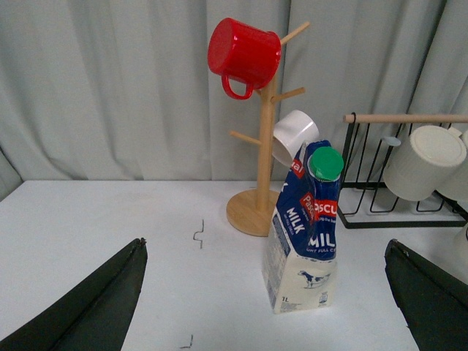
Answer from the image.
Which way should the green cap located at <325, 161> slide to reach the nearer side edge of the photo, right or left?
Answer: right
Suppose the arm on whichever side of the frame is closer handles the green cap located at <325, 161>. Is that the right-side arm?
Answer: yes
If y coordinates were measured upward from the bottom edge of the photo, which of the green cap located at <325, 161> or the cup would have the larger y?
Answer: the cup
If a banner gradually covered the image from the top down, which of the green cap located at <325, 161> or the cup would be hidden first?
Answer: the cup
